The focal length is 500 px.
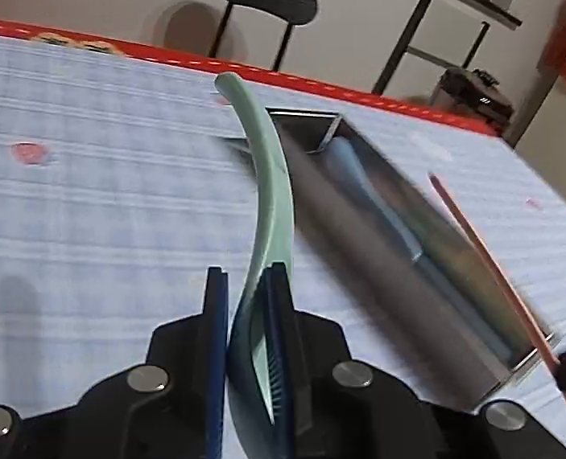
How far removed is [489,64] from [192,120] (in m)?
1.757

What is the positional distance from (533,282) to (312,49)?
117.7cm

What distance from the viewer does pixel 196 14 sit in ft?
4.013

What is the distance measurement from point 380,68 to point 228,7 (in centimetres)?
70.3

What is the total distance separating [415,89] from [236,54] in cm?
74.9

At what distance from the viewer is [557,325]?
1.365 feet

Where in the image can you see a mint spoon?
[263, 201]

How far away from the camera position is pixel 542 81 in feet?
6.458

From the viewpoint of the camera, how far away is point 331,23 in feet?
4.628

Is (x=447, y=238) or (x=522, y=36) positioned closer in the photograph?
(x=447, y=238)

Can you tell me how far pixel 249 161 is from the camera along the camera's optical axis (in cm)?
41.1

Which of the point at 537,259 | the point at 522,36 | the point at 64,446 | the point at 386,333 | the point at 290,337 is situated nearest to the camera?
the point at 64,446

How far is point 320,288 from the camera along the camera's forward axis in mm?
327

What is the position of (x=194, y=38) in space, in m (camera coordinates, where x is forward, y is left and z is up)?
(1.271, 0.240, 0.522)

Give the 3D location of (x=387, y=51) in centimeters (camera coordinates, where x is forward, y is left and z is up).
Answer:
(157.2, -36.2, 59.2)

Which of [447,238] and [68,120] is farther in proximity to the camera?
[447,238]

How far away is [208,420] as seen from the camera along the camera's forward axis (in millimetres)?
76

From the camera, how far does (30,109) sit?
0.332 meters
